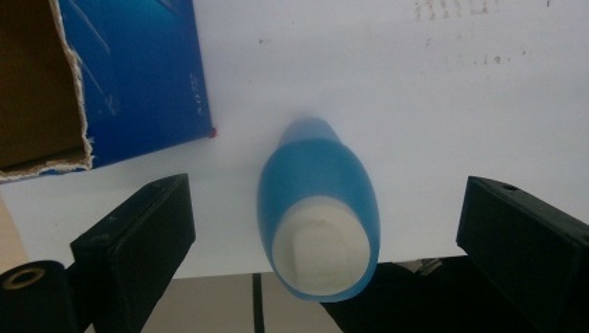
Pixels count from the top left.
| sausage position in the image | sausage not found |
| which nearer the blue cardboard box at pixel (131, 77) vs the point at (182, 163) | blue cardboard box at pixel (131, 77) |
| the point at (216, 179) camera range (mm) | 289 |
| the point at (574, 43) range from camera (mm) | 267 |
